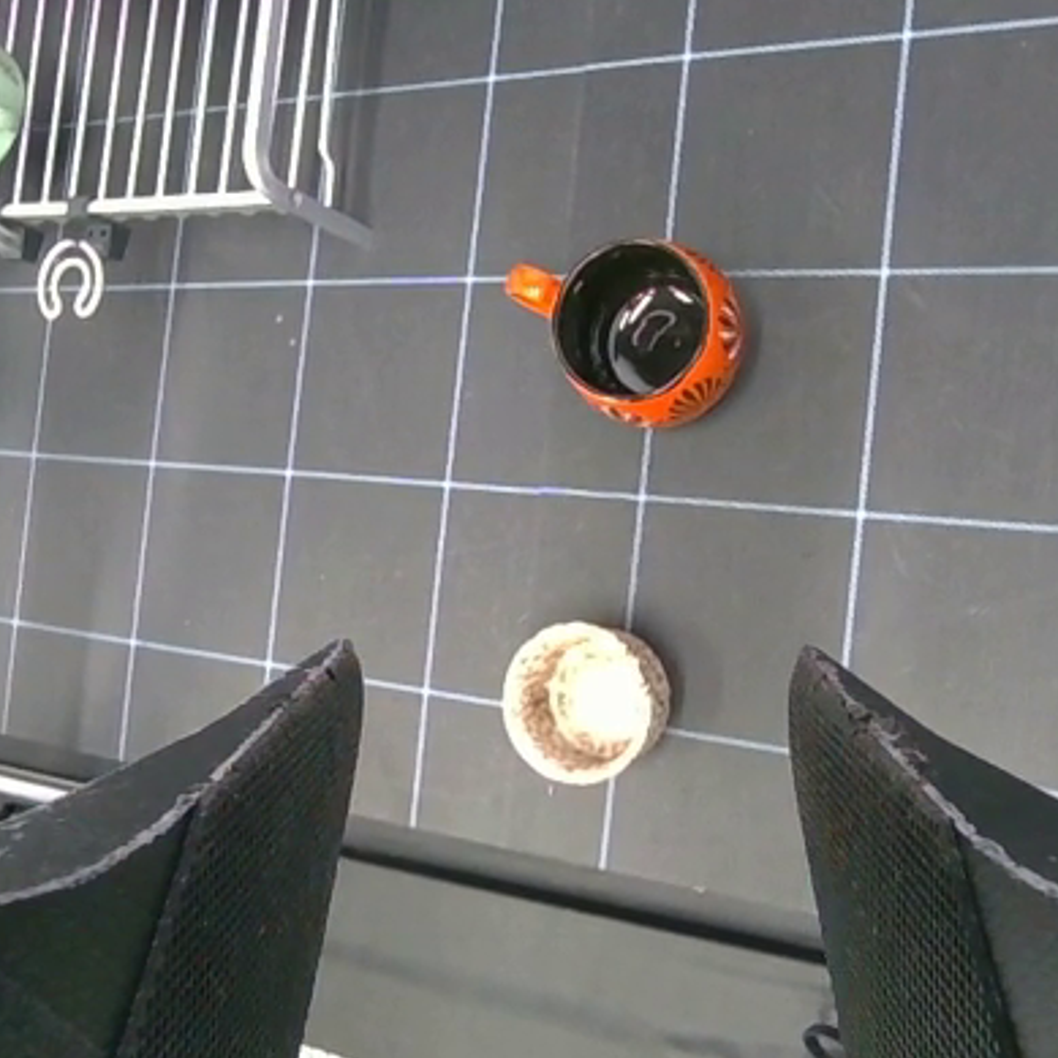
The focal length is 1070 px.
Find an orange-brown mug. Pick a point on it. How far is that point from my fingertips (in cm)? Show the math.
Where the fingertips would meet: pixel (571, 669), depth ~ 14.9 cm
Orange-brown mug: pixel (645, 316), depth ~ 49.3 cm
Forward = object depth - fingertip depth = 49.3 - 14.9 = 34.4 cm
Right of the fingertips ~ 2.8 cm
Down from the fingertips ~ -12.1 cm
Distance = sqrt(forward**2 + right**2 + down**2) = sqrt(34.4**2 + 2.8**2 + (-12.1)**2) = 36.6 cm
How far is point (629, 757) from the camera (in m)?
0.47
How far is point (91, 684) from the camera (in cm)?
65.2
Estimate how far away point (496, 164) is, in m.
0.56
